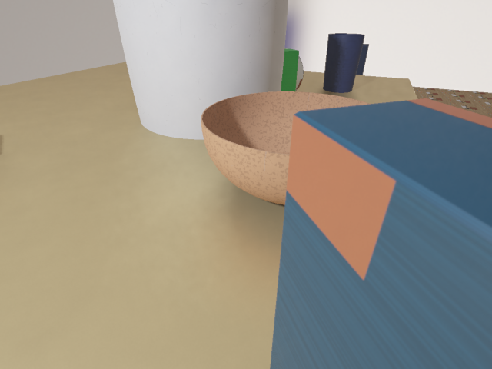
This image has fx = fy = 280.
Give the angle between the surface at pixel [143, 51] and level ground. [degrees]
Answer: 89 deg.
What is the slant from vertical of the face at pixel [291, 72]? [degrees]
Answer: 0 deg.
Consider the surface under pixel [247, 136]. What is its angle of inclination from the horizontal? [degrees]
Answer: 52 deg.
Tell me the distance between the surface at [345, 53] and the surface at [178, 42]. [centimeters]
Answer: 37.5 centimeters.
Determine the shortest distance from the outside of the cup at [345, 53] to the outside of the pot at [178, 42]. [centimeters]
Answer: 16.5 centimeters.
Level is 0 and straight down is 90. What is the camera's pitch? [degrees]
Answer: 31 deg.
